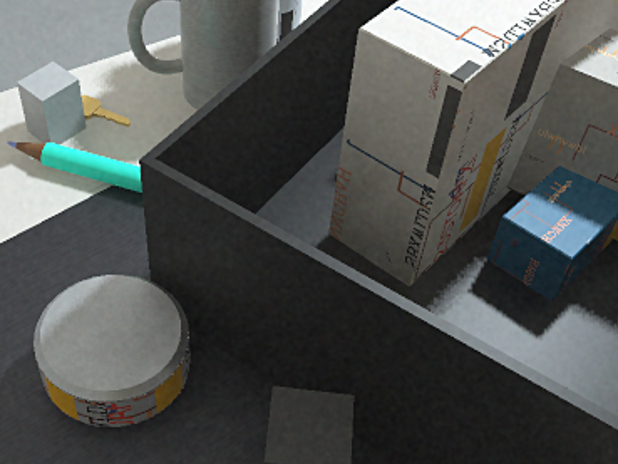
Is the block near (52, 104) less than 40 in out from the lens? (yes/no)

Yes

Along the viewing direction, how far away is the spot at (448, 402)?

16.3 in

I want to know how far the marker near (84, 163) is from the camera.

23.0 in

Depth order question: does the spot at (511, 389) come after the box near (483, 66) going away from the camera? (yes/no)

No

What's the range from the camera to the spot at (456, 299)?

21.6 in

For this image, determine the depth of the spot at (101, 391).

17.6 in

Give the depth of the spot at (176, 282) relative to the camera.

19.5 in

